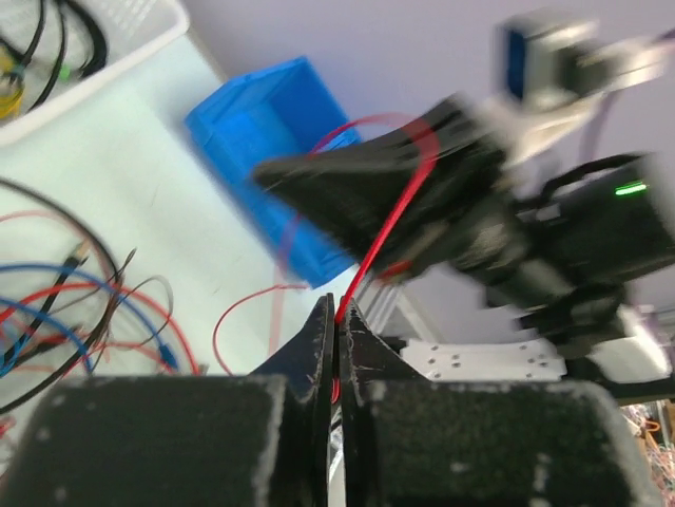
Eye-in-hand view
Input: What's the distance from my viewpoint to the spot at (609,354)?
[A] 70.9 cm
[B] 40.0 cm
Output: B
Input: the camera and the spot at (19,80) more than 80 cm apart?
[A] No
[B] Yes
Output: A
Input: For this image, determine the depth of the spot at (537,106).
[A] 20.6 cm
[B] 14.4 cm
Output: A
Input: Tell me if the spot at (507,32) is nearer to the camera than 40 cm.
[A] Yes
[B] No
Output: A
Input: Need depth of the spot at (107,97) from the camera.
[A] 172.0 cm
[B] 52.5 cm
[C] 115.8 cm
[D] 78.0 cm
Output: B
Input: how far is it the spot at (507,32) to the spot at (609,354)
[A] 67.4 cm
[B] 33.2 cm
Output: B
